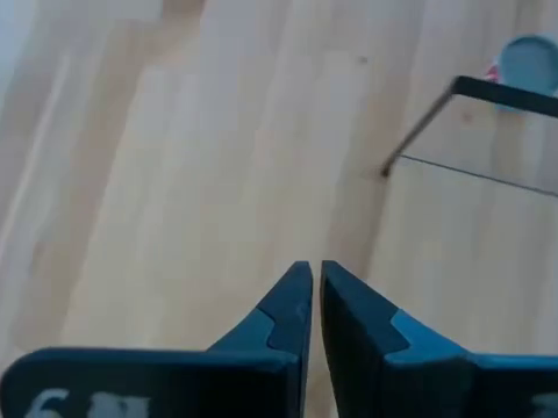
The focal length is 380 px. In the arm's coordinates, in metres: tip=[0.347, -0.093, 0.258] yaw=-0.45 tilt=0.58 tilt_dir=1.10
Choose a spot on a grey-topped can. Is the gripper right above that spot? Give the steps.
Grey-topped can: at (531, 60)
Going straight down, the gripper lands at: (286, 294)
Gap right in the picture ~ 0.239 m
Gap up in the picture ~ 0.220 m
Picture right, in the arm's axes = (cos(yaw), sin(yaw)) = (cos(-0.45), sin(-0.45)) = (0.900, -0.435)
Picture up, in the arm's axes = (-sin(yaw), cos(yaw)) = (0.435, 0.900)
Move = gap right * picture right + gap up * picture up = 0.239 * (0.900, -0.435) + 0.220 * (0.435, 0.900) = (0.311, 0.094) m
New position = tip + move = (0.347, -0.093) + (0.311, 0.094) = (0.658, 0.001) m
Length of the move = sqrt(0.311**2 + 0.094**2) = 0.325 m
Lined up (within 0.02 m)? 0.325 >= 0.02, so no
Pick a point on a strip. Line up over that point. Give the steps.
Strip: at (414, 132)
Going straight down, the gripper lands at: (286, 294)
Gap right in the picture ~ 0.090 m
Gap up in the picture ~ 0.112 m
Picture right, in the arm's axes = (cos(yaw), sin(yaw)) = (cos(-0.45), sin(-0.45)) = (0.900, -0.435)
Picture up, in the arm's axes = (-sin(yaw), cos(yaw)) = (0.435, 0.900)
Move = gap right * picture right + gap up * picture up = 0.090 * (0.900, -0.435) + 0.112 * (0.435, 0.900) = (0.130, 0.062) m
New position = tip + move = (0.347, -0.093) + (0.130, 0.062) = (0.477, -0.031) m
Length of the move = sqrt(0.130**2 + 0.062**2) = 0.144 m
Lined up before moving (within 0.02 m)? 0.144 >= 0.02, so no
